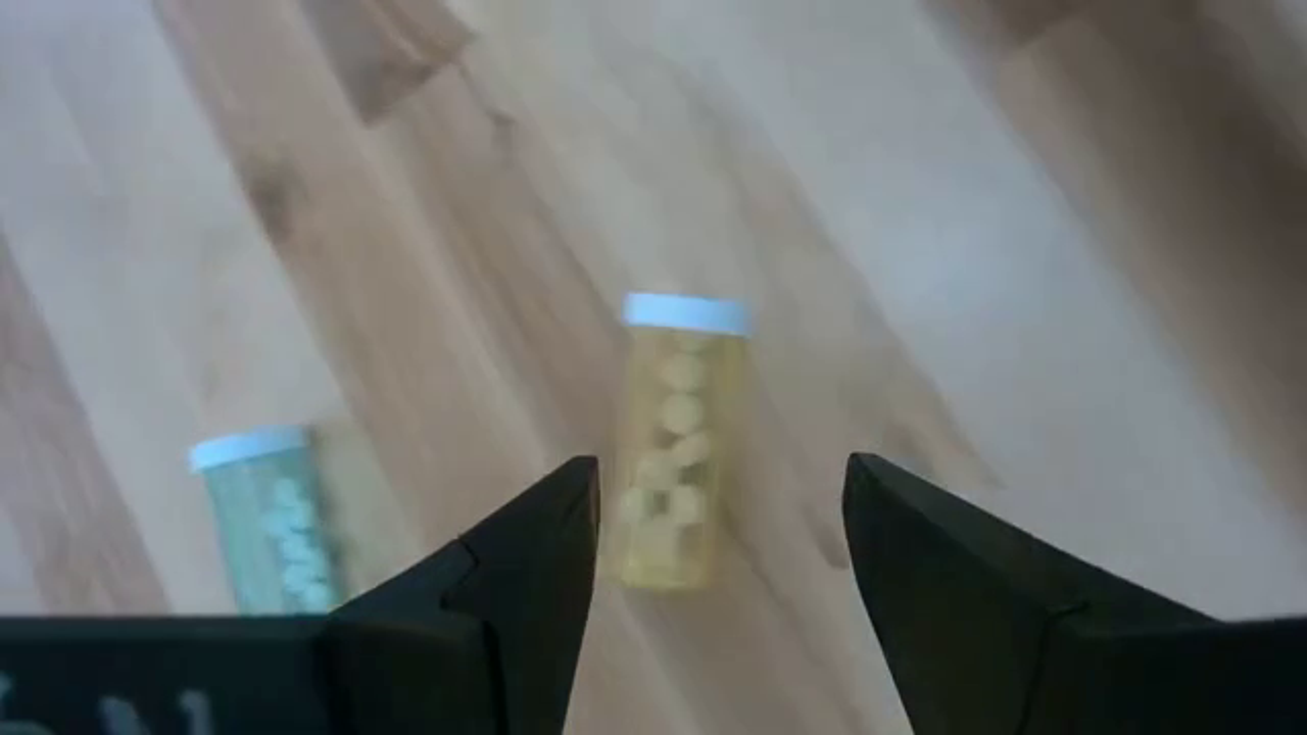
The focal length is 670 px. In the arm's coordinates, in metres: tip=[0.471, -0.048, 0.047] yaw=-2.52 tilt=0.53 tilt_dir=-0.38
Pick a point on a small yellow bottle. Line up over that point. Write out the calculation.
Small yellow bottle: at (668, 480)
Where the gripper would land: (766, 465)
Gap right in the picture ~ -0.022 m
Gap up in the picture ~ -0.004 m
Picture right, in the arm's axes = (cos(yaw), sin(yaw)) = (cos(-2.52), sin(-2.52)) = (-0.813, -0.582)
Picture up, in the arm's axes = (-sin(yaw), cos(yaw)) = (0.582, -0.813)
Move = gap right * picture right + gap up * picture up = -0.022 * (-0.813, -0.582) + (-0.004) * (0.582, -0.813) = (0.016, 0.016) m
Goal = tip + move = (0.471, -0.048) + (0.016, 0.016) = (0.487, -0.032) m
Distance to move = sqrt(0.016**2 + 0.016**2) = 0.023 m
Lined up before the move (within 0.02 m)? 0.023 >= 0.02, so no
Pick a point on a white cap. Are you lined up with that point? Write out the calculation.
White cap: at (270, 439)
Where the gripper would land: (766, 465)
Gap right in the picture ~ -0.126 m
Gap up in the picture ~ 0.004 m
Picture right, in the arm's axes = (cos(yaw), sin(yaw)) = (cos(-2.52), sin(-2.52)) = (-0.813, -0.582)
Picture up, in the arm's axes = (-sin(yaw), cos(yaw)) = (0.582, -0.813)
Move = gap right * picture right + gap up * picture up = -0.126 * (-0.813, -0.582) + 0.004 * (0.582, -0.813) = (0.105, 0.070) m
Goal = tip + move = (0.471, -0.048) + (0.105, 0.070) = (0.576, 0.022) m
Distance to move = sqrt(0.105**2 + 0.070**2) = 0.126 m
Lined up (within 0.02 m)? 0.126 >= 0.02, so no
